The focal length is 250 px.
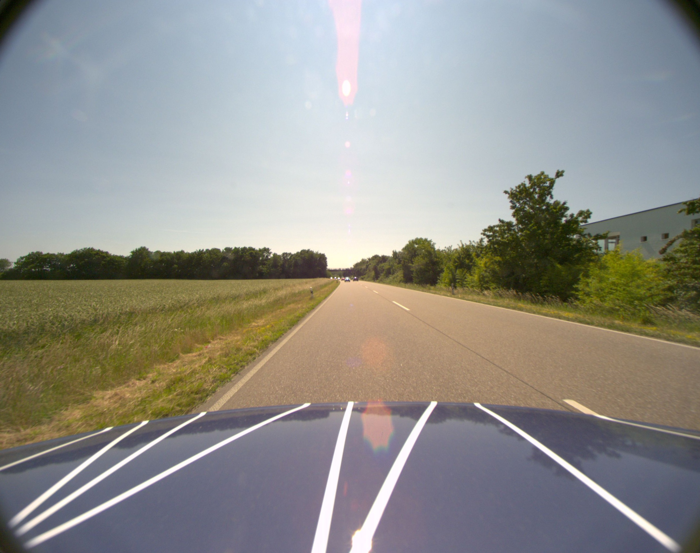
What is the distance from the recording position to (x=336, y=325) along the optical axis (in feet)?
27.7

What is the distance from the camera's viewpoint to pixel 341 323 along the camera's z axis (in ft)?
29.2

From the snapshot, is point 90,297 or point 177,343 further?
point 90,297

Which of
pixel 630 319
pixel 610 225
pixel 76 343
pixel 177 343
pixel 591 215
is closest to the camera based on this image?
pixel 177 343

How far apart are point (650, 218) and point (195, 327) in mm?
35370

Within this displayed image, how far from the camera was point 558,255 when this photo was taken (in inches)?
651

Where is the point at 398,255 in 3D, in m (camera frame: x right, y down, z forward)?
(13.96, -7.13, 72.73)

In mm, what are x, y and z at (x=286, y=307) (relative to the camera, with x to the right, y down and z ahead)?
(-4068, 1780, 15509)

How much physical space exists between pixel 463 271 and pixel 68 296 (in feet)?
107

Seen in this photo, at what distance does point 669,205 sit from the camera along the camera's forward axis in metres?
20.4

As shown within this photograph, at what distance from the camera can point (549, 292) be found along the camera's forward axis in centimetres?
1381

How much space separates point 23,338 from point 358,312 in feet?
32.4

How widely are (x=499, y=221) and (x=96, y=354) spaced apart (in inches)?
744

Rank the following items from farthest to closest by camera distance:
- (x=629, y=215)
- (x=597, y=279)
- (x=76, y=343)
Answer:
(x=629, y=215), (x=597, y=279), (x=76, y=343)

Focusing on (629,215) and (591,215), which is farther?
(629,215)

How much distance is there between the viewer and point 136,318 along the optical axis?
863 cm

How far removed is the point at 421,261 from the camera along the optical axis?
3492 cm

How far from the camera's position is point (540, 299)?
1427 centimetres

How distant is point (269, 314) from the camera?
12.7 m

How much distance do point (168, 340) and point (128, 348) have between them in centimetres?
95

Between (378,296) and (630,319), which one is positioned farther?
(378,296)

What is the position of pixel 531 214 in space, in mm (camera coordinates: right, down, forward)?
(12159, -4372, 16551)

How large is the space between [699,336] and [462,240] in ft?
70.1
